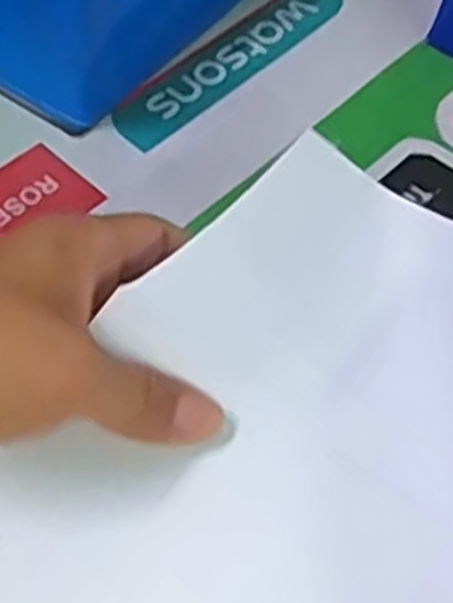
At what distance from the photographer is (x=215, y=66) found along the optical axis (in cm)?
43.9

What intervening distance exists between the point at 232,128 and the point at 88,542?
0.690ft

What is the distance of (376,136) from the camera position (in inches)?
16.73

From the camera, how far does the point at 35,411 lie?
25.0 cm

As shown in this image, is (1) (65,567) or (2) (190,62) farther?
(2) (190,62)

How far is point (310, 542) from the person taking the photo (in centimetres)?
28.9

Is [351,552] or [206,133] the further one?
[206,133]

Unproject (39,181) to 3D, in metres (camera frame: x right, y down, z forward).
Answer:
(-0.078, -0.050, 0.389)

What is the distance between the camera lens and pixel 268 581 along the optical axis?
0.286 m

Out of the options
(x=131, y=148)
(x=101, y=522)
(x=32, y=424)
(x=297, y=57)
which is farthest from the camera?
(x=297, y=57)

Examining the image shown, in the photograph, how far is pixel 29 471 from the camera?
0.277m

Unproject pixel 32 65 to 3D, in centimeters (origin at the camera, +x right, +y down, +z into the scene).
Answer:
(-8.3, -10.1, 39.8)

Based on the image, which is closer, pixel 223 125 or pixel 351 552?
pixel 351 552

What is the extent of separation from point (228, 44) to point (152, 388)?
23.1 centimetres

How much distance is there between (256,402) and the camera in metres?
0.296

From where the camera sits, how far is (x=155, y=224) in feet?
1.061

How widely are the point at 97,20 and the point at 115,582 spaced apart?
234mm

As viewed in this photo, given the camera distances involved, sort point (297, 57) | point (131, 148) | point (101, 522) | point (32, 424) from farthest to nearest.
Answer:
point (297, 57)
point (131, 148)
point (101, 522)
point (32, 424)

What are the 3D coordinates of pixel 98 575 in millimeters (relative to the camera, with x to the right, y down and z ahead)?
(-38, 82, 280)

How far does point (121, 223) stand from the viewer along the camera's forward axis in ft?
1.007

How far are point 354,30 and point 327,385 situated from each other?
23.0cm

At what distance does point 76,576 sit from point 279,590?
61mm

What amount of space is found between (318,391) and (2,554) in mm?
109
